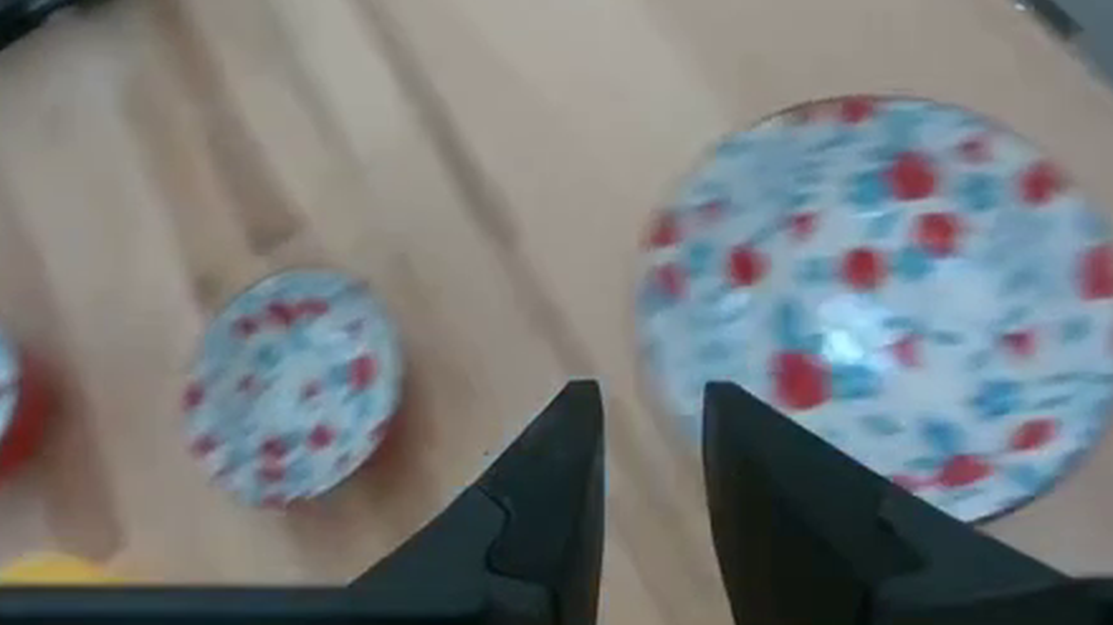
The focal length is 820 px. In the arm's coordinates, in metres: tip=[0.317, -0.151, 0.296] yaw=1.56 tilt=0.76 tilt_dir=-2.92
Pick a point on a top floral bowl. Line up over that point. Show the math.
Top floral bowl: at (881, 261)
Where the gripper would land: (730, 539)
Gap right in the picture ≈ 0.054 m
Gap up in the picture ≈ 0.068 m
Picture right, in the arm's axes = (cos(yaw), sin(yaw)) = (cos(1.56), sin(1.56)) = (0.011, 1.000)
Picture up, in the arm's axes = (-sin(yaw), cos(yaw)) = (-1.000, 0.011)
Move = gap right × picture right + gap up × picture up = 0.054 × (0.011, 1.000) + 0.068 × (-1.000, 0.011) = (-0.067, 0.055) m
Target = tip + move = (0.317, -0.151) + (-0.067, 0.055) = (0.250, -0.096) m
Length of the move = √((-0.067)² + 0.055²) = 0.087 m
Lined up before moving (within 0.02 m)? 0.087 ≥ 0.02, so no
